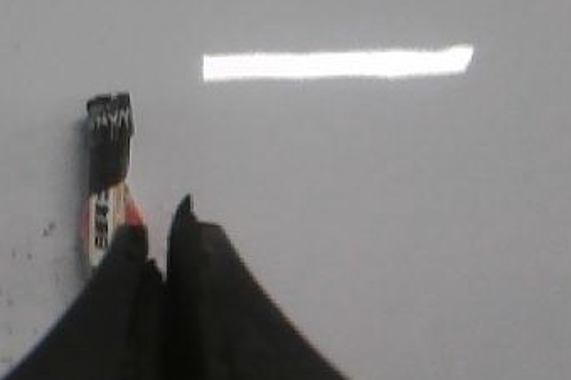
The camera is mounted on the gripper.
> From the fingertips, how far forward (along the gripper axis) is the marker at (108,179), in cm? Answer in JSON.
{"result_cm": 23.9}
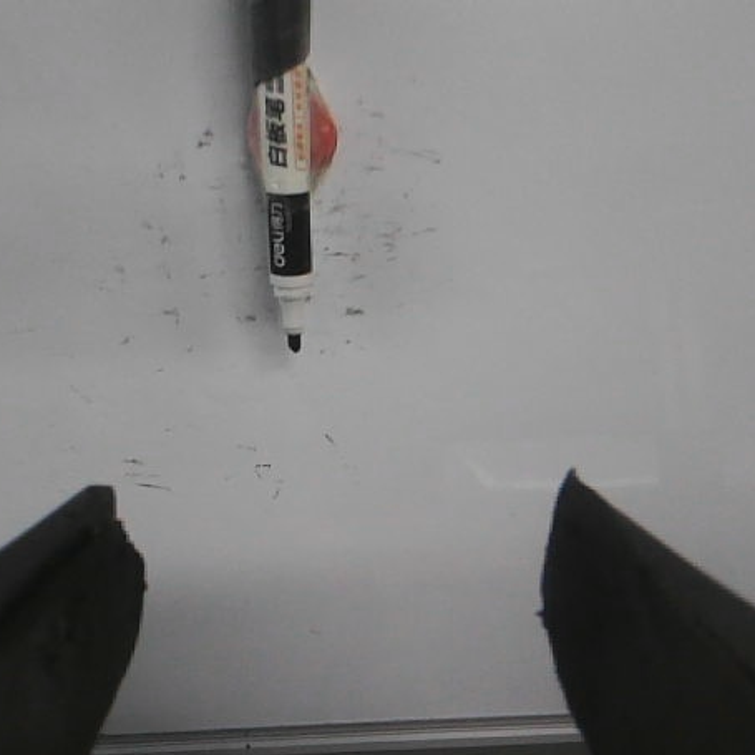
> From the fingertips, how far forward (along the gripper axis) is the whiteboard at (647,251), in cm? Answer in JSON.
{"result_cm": 19.2}
